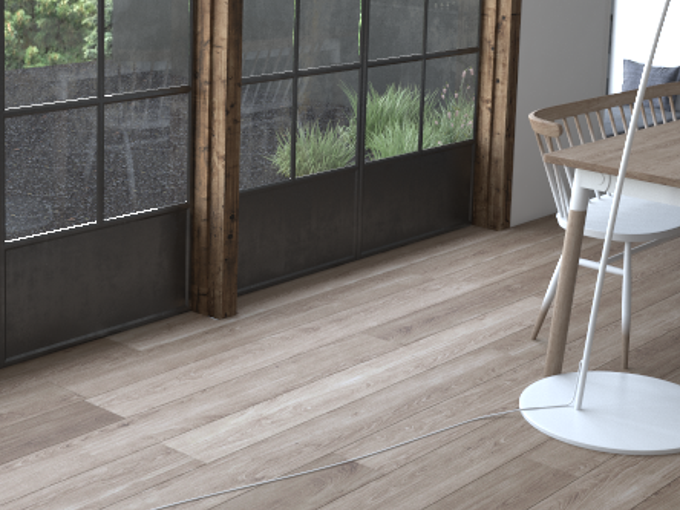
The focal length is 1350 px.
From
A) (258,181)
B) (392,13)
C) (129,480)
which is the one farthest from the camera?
(392,13)

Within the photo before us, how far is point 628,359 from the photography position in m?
4.73

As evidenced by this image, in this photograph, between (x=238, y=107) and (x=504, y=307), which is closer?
(x=238, y=107)

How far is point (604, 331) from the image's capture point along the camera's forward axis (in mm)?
5001

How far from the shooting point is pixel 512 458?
3944 millimetres

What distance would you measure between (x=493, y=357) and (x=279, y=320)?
82 centimetres

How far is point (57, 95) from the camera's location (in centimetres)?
444

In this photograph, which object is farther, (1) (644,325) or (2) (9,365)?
(1) (644,325)

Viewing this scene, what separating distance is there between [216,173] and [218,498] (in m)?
1.55

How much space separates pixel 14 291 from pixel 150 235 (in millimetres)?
579

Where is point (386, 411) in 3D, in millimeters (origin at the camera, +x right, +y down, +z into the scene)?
(148, 473, 4252)

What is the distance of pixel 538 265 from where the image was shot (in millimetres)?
5786

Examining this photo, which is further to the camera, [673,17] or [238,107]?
[673,17]

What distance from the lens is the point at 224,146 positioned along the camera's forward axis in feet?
15.9

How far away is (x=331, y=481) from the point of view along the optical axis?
3.78 m

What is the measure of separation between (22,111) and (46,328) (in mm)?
755

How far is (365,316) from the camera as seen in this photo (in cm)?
510

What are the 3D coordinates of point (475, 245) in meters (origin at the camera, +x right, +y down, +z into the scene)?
(0.61, -0.04, 6.06)

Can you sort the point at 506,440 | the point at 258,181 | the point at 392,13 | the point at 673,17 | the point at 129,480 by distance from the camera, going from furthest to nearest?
the point at 673,17 > the point at 392,13 > the point at 258,181 > the point at 506,440 > the point at 129,480

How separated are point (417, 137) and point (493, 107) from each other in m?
0.48

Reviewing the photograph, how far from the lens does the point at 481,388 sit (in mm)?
4448

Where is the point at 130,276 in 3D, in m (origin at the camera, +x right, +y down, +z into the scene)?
(-0.73, 0.07, 4.85)

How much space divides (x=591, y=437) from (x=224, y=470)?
108 cm
